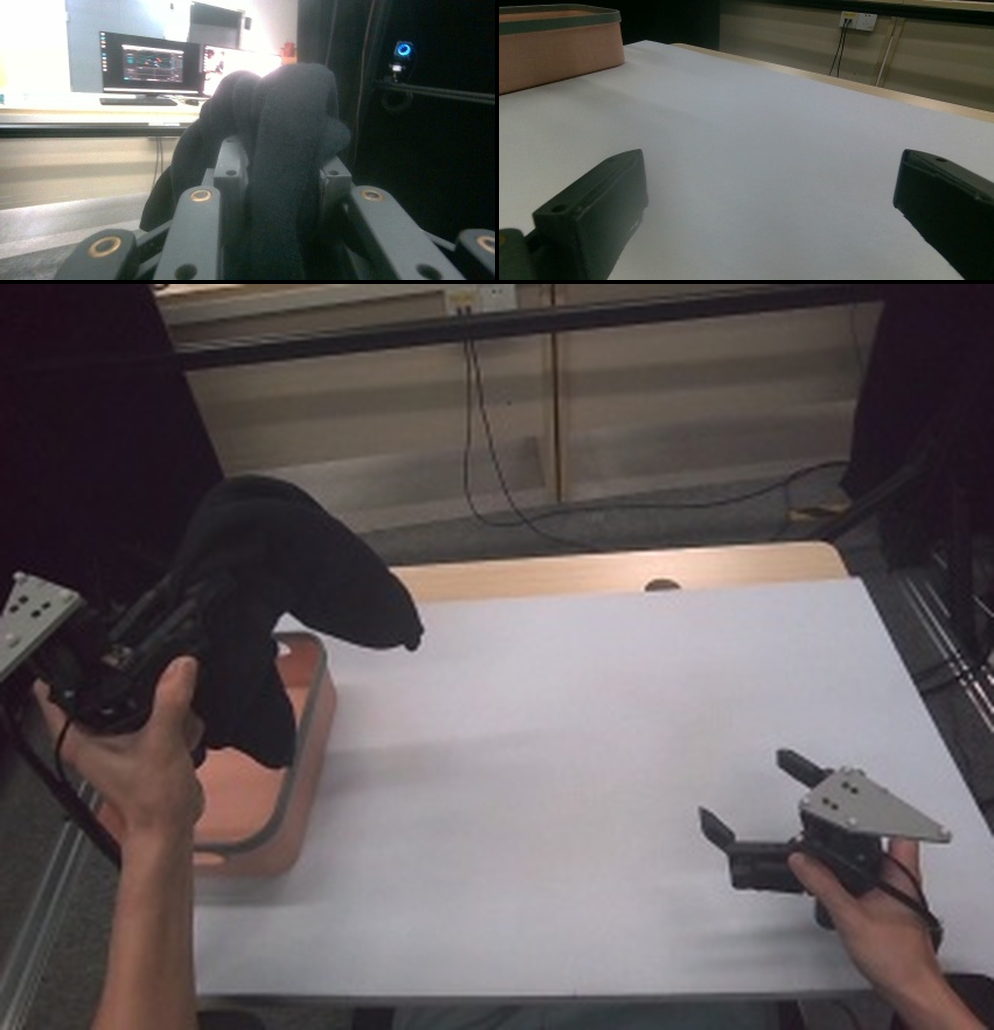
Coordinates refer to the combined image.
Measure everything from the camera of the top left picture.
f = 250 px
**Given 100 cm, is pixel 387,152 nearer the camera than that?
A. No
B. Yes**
A

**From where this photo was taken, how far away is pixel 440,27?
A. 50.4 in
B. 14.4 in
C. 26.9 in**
A

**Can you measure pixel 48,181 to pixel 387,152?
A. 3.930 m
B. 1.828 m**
B

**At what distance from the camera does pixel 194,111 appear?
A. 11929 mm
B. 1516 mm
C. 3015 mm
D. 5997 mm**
B

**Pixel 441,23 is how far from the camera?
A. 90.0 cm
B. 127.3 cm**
B

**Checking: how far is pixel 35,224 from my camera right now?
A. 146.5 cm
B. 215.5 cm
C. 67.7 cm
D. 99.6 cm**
A

